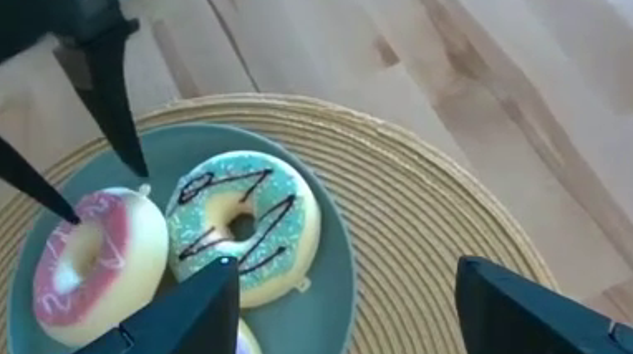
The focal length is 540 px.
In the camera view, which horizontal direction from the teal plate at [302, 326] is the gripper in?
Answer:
right
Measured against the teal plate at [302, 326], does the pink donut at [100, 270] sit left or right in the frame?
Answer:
left
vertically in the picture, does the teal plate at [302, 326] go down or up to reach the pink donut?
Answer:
up
